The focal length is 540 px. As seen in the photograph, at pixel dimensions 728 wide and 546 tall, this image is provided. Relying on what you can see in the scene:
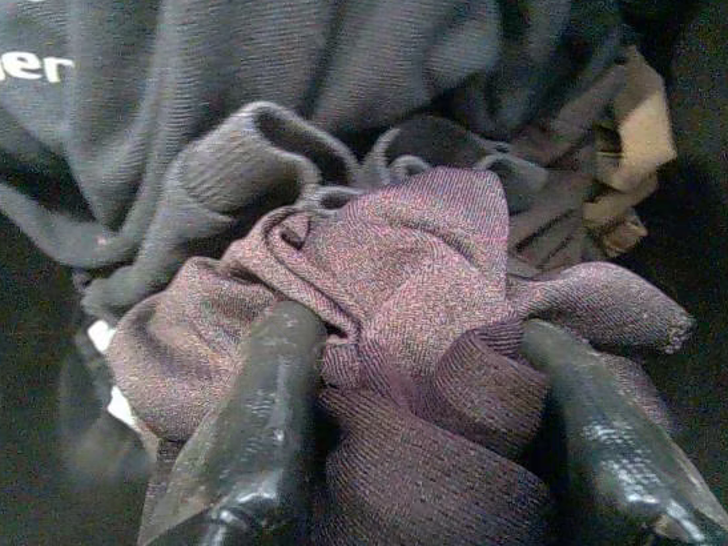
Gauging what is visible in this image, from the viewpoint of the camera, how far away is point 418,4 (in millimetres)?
115

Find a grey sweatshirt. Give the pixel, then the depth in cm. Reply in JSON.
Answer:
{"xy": [238, 80], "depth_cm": 10.9}

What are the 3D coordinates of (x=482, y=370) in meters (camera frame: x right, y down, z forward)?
(0.017, 0.014, 0.077)

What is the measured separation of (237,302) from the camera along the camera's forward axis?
0.103 meters

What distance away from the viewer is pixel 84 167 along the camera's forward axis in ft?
0.416

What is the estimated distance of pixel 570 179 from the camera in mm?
196

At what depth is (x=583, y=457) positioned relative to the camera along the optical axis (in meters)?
0.063

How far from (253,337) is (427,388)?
2.9cm

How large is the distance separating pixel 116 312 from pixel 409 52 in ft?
0.409

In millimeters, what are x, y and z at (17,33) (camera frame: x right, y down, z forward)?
(-81, -56, 126)

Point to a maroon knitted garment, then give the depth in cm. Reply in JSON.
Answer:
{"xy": [417, 280], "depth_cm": 8.8}

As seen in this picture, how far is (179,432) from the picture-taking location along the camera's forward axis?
97 mm

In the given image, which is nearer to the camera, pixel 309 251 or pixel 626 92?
pixel 309 251

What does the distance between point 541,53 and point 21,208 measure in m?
0.164

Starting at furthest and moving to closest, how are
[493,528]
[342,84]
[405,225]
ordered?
[342,84], [405,225], [493,528]

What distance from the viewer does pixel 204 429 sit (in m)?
0.066

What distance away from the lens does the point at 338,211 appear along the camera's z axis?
10.4 cm

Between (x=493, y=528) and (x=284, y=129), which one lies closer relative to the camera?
(x=493, y=528)

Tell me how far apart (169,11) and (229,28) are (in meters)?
0.011
